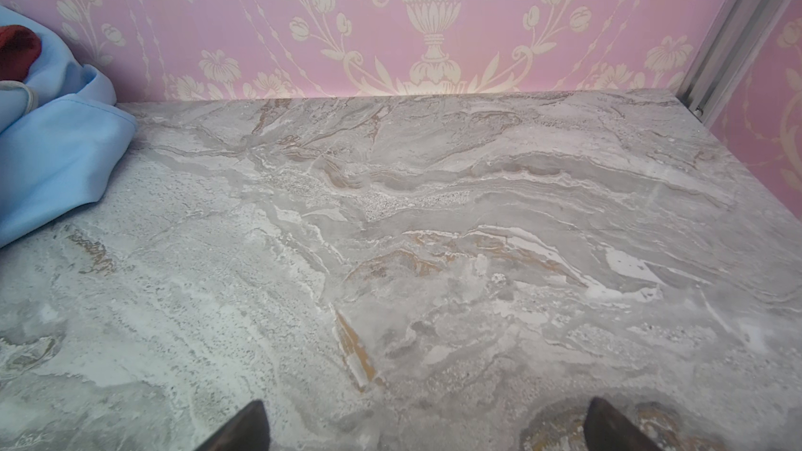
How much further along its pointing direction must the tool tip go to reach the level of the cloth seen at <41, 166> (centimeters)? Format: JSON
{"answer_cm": 20.4}

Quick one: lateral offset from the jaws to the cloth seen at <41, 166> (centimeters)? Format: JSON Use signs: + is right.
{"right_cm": -31.5}

